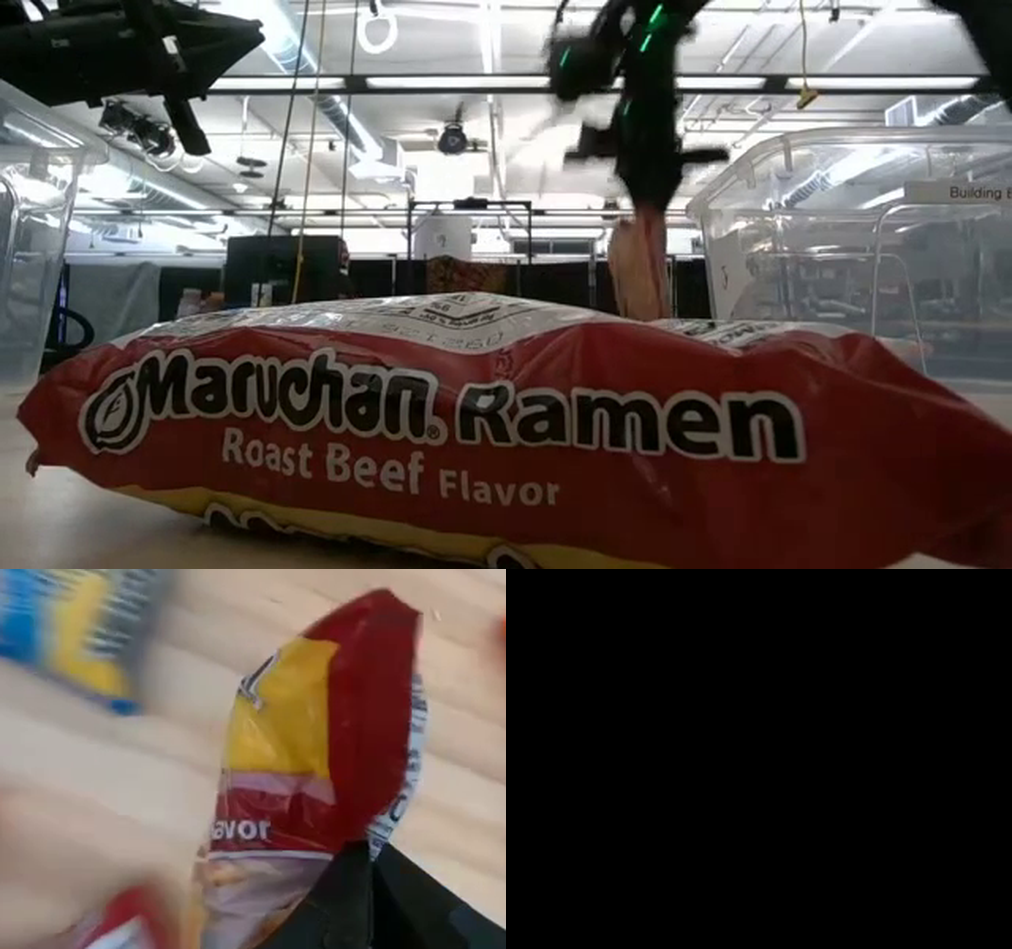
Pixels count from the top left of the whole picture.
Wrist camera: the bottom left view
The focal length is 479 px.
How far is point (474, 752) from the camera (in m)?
0.27
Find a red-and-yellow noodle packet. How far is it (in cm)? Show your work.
Position in the image: (308, 759)
Edge pixels: (224, 757), (405, 799)
Size in pixels = √((405 - 224)² + (799 - 757)²) = 186 px
Physical size ≈ 4.6 cm
Distance from the camera = focal length × physical size / size in pixels = 479 × 4.6 / 186 = 11.8 cm
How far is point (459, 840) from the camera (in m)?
0.27
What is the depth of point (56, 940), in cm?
24.3
